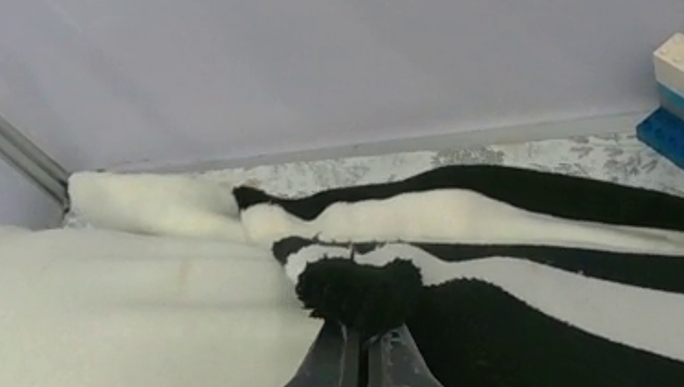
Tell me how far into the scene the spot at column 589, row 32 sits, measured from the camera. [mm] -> 734 millimetres, roughly.
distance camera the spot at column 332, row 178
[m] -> The depth is 0.919 metres.
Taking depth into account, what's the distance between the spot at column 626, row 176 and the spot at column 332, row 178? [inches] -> About 12.8 inches.
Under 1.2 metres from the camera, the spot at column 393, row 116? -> Yes.
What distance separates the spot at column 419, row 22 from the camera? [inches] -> I'd say 30.0 inches.
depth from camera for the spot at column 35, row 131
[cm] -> The depth is 103.8 centimetres.
